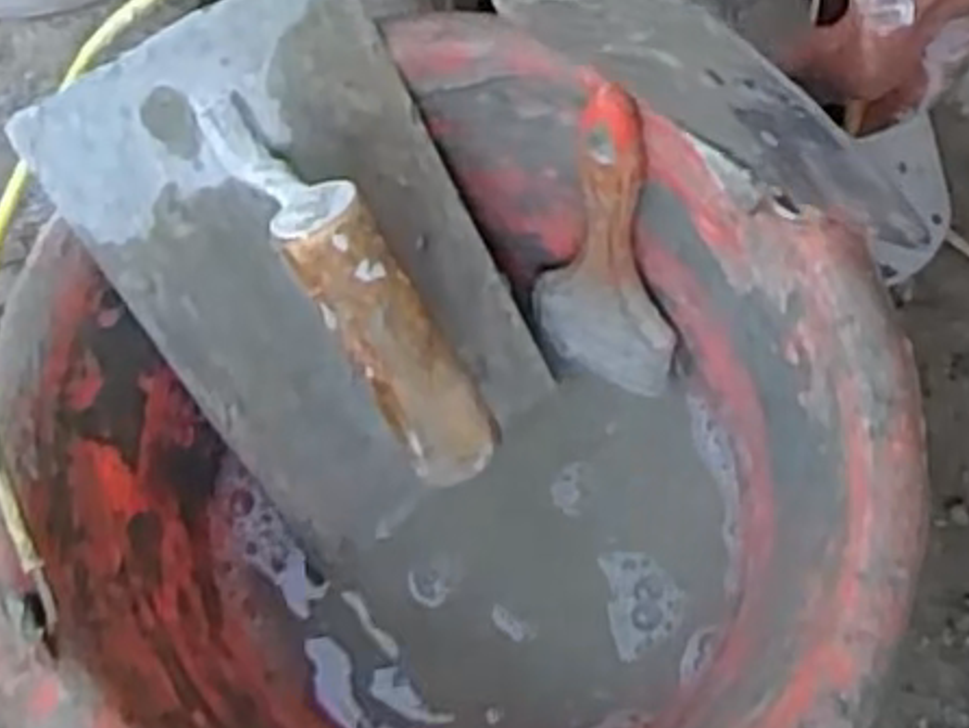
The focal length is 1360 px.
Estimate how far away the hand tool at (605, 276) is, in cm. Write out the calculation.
Opposite edges: (599, 82), (650, 397)
Real span across the line of sight ≈ 12.1 cm
Apparent span = √((650 − 599)² + (397 − 82)²) = 319 px
Distance from the camera = focal length × real span ÷ apparent span = 1360 × 12.1 ÷ 319 = 51.6 cm
